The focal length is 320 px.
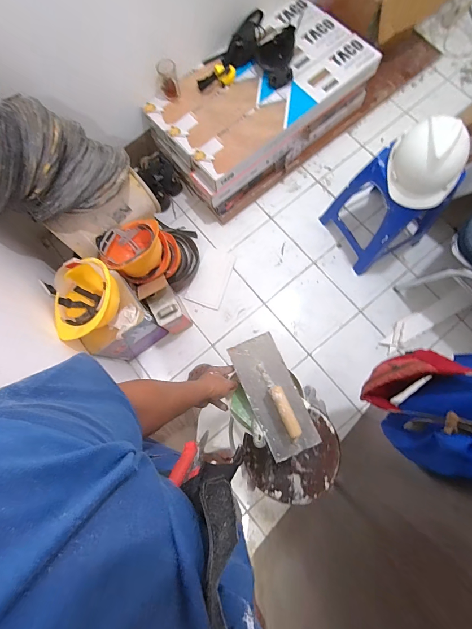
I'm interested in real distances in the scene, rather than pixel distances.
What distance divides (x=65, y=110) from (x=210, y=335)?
41.29 inches

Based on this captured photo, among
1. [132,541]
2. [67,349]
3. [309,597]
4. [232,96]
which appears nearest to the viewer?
[132,541]

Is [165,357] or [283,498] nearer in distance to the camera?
[283,498]

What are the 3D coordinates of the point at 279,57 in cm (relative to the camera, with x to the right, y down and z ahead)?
(17.6, -105.0, 128.0)

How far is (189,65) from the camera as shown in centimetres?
133.3

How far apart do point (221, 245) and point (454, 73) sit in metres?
1.427

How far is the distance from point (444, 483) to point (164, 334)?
105.6cm

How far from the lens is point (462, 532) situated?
22.12 inches

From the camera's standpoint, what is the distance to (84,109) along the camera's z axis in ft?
3.987

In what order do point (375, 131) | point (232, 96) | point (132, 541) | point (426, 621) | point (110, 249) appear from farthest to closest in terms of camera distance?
point (375, 131) > point (232, 96) > point (110, 249) > point (426, 621) > point (132, 541)

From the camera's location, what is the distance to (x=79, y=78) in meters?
1.155

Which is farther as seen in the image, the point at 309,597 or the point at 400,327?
the point at 400,327

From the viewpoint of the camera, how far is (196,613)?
19.8cm

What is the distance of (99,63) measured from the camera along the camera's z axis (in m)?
1.176

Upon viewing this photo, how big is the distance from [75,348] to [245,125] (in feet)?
3.512

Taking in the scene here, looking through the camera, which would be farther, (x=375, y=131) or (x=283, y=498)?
(x=375, y=131)

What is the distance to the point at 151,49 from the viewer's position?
1.253 m

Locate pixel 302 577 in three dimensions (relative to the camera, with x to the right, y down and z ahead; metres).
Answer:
(0.168, 0.669, 0.825)

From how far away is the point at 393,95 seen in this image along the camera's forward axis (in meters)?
1.565

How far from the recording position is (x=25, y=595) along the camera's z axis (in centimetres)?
14.8

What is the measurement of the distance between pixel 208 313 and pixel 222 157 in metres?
0.639

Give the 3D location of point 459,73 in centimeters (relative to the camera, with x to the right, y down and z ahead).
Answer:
(108.8, -117.9, 155.6)

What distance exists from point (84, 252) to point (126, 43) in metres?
0.830
